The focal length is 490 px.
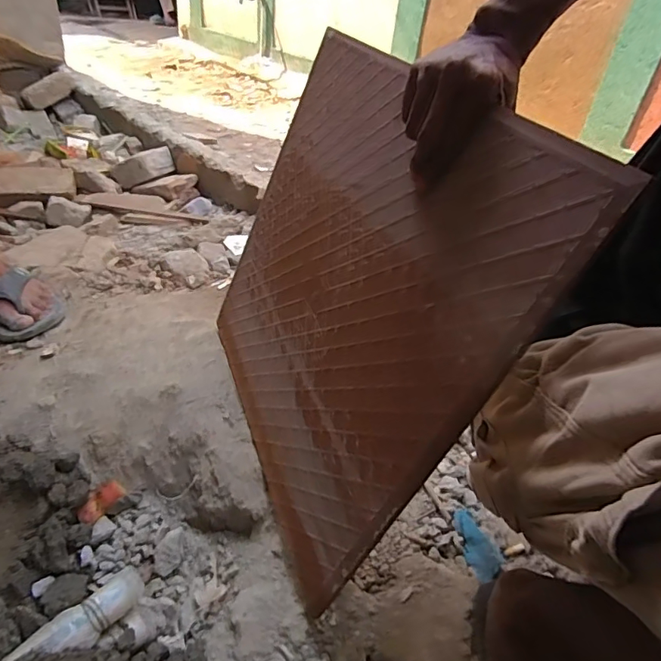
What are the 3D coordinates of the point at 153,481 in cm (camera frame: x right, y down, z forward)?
(-23.2, 19.7, 64.0)

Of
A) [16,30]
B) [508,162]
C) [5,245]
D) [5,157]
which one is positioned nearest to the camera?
[508,162]

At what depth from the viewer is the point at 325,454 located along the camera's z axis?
0.504 m

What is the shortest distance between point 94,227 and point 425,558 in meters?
1.021

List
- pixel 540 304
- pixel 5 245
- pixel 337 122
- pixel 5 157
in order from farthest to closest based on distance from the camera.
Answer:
1. pixel 5 157
2. pixel 5 245
3. pixel 337 122
4. pixel 540 304

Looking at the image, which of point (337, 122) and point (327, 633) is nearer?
point (327, 633)

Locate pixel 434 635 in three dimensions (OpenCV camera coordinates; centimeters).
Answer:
(10.6, 31.2, 50.3)

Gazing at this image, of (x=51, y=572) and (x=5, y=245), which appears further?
(x=5, y=245)

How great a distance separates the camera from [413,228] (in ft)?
1.413

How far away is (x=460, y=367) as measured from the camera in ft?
1.196

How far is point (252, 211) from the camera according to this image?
1279mm

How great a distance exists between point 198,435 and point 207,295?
0.390 meters

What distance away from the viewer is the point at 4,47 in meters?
1.694

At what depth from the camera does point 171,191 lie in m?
1.332

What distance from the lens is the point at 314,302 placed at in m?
0.558

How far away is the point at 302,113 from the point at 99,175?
0.895 metres

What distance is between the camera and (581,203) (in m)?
0.300

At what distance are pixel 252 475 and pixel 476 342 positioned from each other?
0.380 m

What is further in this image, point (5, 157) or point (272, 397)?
point (5, 157)

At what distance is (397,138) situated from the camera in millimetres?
468

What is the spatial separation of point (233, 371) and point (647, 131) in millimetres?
2261

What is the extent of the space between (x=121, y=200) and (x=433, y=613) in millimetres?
1185

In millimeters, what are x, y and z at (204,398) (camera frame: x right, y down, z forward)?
(-178, 95, 690)
